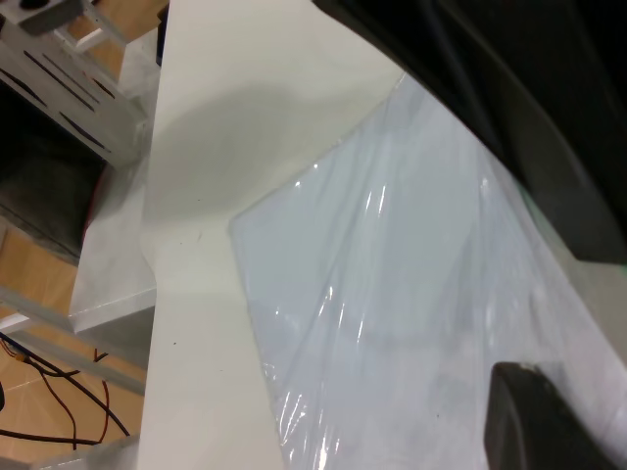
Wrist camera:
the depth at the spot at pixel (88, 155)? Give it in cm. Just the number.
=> 113.9
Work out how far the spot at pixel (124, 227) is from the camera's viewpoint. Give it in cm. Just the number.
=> 104.0
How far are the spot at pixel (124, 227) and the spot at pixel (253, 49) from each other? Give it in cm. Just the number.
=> 63.7
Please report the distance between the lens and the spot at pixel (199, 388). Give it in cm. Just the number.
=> 35.0
